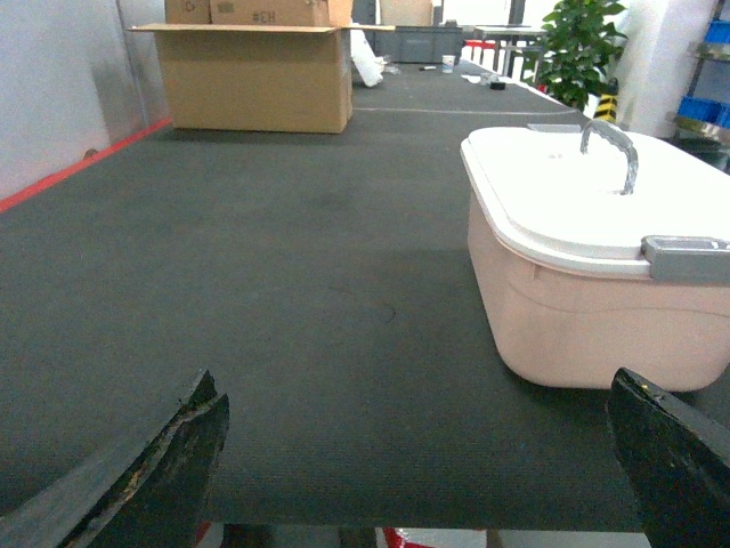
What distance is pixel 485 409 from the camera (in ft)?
1.26

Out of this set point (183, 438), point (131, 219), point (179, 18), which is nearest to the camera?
point (183, 438)

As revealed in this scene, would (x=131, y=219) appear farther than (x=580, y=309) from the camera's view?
Yes

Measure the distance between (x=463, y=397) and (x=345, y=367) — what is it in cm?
11.1

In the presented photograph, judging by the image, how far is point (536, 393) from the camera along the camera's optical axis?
0.40m

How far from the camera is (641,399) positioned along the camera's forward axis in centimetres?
8.8

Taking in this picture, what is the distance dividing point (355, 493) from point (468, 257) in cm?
36.6

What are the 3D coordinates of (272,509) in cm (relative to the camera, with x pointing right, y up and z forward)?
(-7.5, -16.6, 33.6)

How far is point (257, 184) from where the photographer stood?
858 mm

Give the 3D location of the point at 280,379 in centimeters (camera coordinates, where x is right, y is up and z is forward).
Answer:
(-8.4, -8.5, 41.1)

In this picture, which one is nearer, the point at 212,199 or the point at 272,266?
the point at 272,266

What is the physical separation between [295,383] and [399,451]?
0.11 m

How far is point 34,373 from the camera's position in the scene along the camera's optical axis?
0.41 m

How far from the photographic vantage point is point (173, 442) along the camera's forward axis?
3.05 inches

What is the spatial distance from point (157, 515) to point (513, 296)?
1.071 ft

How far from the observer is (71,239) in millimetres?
651

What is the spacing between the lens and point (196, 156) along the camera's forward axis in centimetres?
100.8
